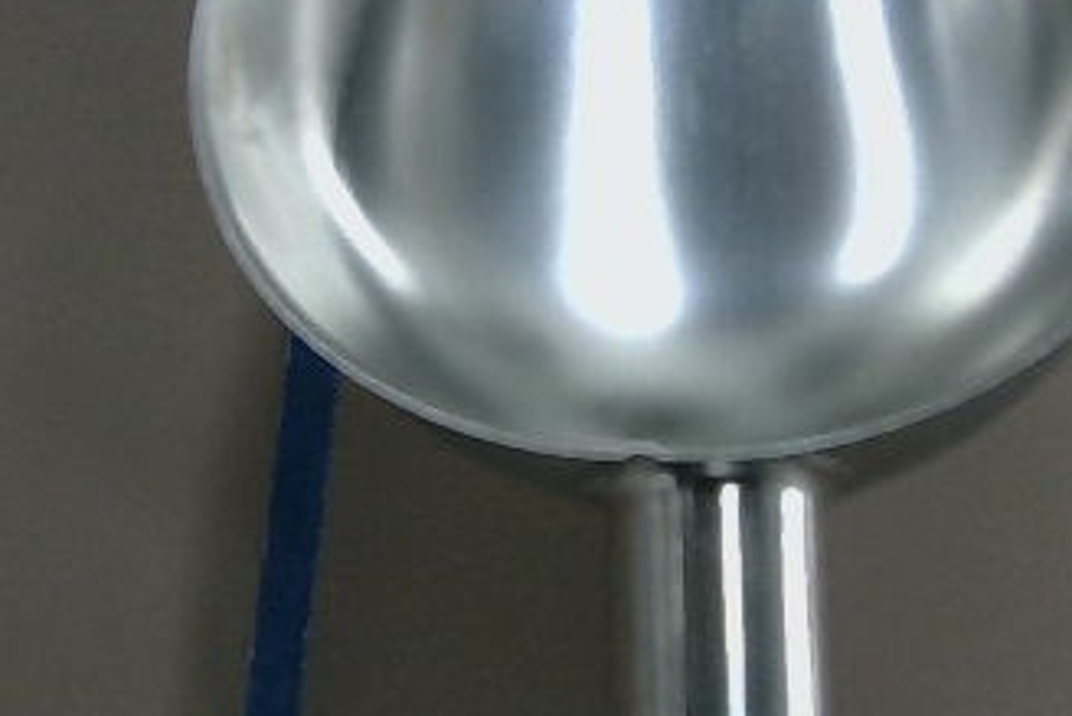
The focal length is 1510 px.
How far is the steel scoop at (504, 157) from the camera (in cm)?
14.6
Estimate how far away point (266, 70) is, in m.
0.151
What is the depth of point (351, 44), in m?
0.155
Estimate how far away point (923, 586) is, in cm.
27.0
